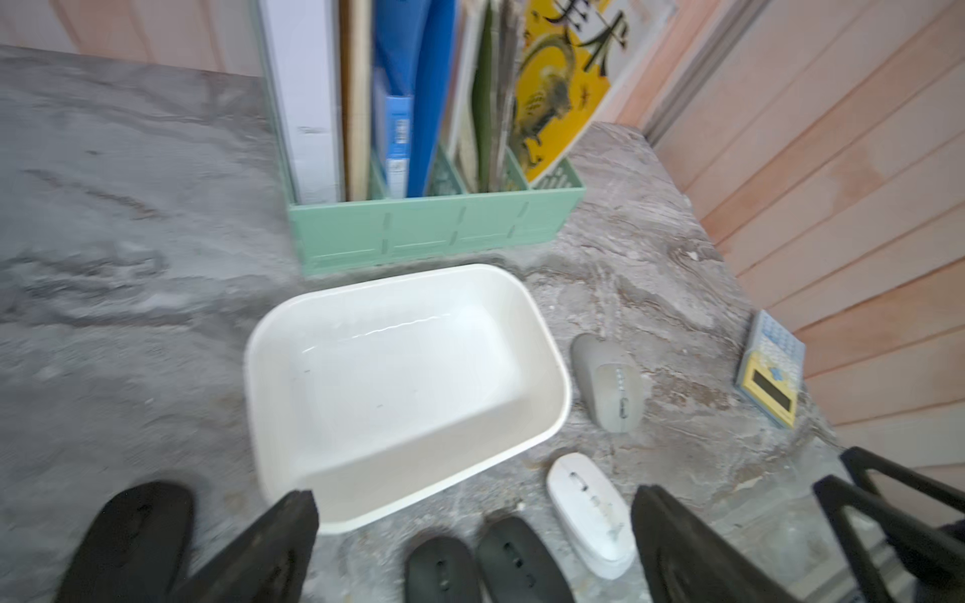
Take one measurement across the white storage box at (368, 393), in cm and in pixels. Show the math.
Real span ≈ 24.2 cm
Endpoints: (253, 445), (540, 316)
Span in pixels = √((540 - 253)² + (445 - 316)²) = 315 px
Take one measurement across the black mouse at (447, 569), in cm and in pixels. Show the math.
Real span ≈ 5.3 cm
Endpoints: (405, 569), (475, 569)
Span in pixels = 475 - 405 = 70 px
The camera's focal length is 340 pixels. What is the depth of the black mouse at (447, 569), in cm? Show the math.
Depth = focal length × real span / span in pixels = 340 × 5.3 / 70 = 25.7 cm
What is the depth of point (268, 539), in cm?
7.4
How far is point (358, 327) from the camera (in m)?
0.322
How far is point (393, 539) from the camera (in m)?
0.267
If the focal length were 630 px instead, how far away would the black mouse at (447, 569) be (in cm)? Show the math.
Depth = focal length × real span / span in pixels = 630 × 5.3 / 70 = 47.7 cm
